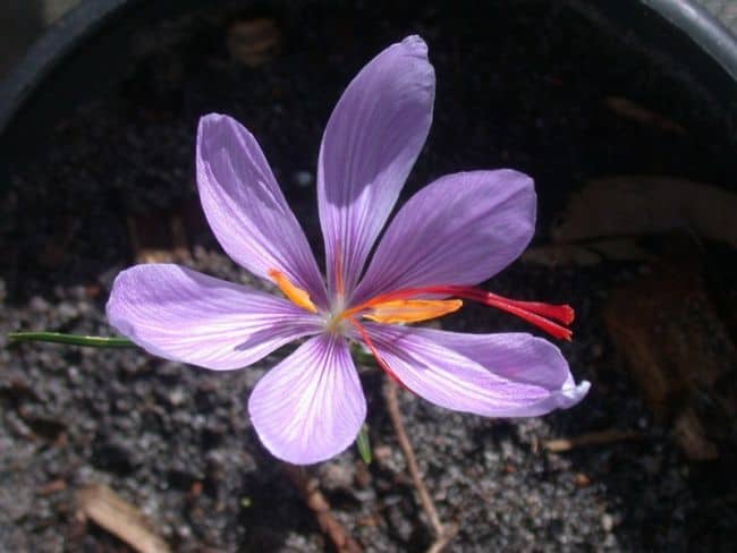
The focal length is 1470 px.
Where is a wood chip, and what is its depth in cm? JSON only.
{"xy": [642, 115], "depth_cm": 30.4}
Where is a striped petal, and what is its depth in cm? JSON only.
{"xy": [202, 316], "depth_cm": 22.5}
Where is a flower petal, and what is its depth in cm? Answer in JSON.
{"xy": [372, 152], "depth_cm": 22.8}
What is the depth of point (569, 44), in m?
0.299
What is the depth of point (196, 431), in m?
0.296
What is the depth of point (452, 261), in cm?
23.2
